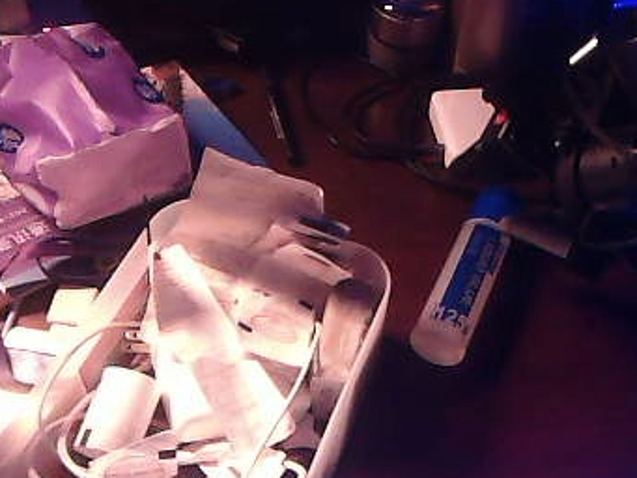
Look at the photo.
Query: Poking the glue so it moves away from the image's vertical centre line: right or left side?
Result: Left
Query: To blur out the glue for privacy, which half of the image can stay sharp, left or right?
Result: Left
